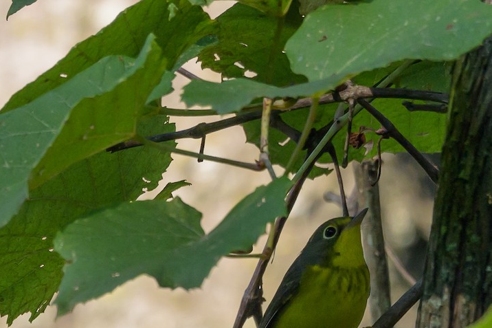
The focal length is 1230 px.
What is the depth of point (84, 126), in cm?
62.0
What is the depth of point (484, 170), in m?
0.639
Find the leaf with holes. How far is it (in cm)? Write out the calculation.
Location: (157, 243)
Edges: (65, 267), (283, 210)
Size in pixels = √((283 − 65)² + (267 − 210)²) = 225 px
Physical size ≈ 11.0 cm
Depth = focal length × physical size / size in pixels = 1230 × 11.0 / 225 = 60.1 cm
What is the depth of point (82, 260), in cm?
59.0
